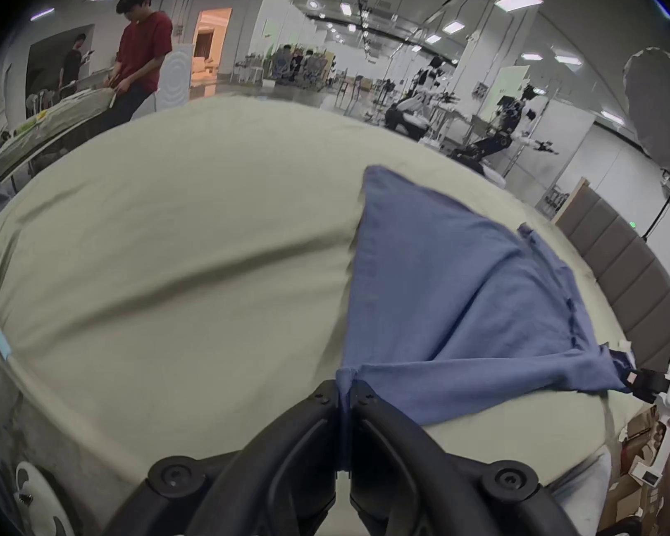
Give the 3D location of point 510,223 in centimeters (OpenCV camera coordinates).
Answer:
(50.6, -13.8, 55.0)

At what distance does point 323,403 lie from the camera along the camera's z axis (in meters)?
0.082

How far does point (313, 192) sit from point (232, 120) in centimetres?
41.9

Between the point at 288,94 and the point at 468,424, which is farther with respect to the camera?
the point at 288,94

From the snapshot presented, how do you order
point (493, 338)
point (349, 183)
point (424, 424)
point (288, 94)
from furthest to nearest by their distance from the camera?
point (288, 94), point (349, 183), point (493, 338), point (424, 424)

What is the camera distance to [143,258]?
167 millimetres

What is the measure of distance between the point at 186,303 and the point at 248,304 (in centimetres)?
4.9

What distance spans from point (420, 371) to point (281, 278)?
131 millimetres

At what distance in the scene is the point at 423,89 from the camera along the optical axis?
9.409 ft

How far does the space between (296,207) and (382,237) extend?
10.8 cm

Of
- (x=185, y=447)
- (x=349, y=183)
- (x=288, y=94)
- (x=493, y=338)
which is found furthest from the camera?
(x=288, y=94)

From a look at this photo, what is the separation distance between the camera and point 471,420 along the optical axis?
13.4cm

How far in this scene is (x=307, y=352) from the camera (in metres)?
0.158

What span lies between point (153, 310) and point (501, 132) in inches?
119.97

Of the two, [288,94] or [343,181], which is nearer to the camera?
[343,181]

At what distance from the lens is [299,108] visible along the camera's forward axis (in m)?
0.789

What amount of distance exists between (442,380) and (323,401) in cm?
9.4

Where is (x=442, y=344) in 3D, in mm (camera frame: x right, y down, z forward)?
(85, 60, 166)

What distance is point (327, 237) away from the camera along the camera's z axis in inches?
9.71

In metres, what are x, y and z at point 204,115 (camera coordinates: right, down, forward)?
(-0.368, -0.431, 0.509)

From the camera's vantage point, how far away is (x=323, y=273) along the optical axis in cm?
21.3

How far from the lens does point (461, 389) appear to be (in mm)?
134
